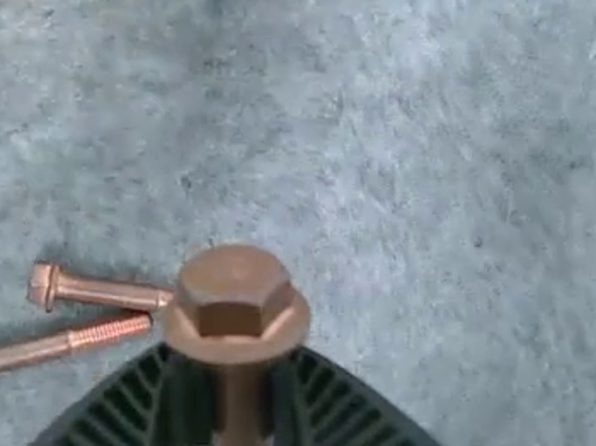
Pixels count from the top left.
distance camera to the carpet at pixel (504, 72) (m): 0.33
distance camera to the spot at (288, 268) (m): 0.30
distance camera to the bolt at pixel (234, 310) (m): 0.11
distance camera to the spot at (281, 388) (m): 0.11
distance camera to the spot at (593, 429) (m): 0.33
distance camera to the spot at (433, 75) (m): 0.32
